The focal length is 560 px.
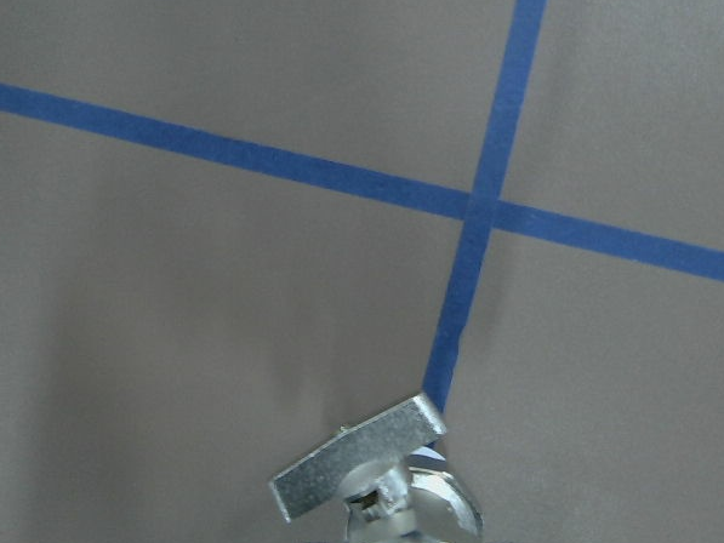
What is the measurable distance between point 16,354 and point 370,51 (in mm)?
175

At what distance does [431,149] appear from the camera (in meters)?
0.195

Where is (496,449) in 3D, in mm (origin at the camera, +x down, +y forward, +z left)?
(64, 203, -49)

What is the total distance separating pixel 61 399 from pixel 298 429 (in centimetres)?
9.3

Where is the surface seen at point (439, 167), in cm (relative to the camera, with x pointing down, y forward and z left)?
(-3.6, 19.5, -2.7)

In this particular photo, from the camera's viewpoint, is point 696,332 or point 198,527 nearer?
point 696,332

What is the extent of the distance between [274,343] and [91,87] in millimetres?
114

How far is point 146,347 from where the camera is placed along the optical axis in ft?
0.695

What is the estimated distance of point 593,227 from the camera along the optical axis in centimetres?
19.2

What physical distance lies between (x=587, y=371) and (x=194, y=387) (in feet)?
0.469

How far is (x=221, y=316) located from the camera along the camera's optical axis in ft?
0.682

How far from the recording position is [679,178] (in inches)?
7.40

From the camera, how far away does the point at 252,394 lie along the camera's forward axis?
0.210 m

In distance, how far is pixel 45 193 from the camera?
0.210 m

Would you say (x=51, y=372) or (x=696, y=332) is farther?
(x=51, y=372)

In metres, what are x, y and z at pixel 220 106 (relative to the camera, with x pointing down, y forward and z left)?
(-0.059, 0.200, 0.050)

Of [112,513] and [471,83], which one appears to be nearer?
[471,83]

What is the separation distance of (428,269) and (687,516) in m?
0.128

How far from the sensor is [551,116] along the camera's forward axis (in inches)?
7.48

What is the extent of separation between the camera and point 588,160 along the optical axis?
0.624 feet

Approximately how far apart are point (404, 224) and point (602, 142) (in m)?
0.072
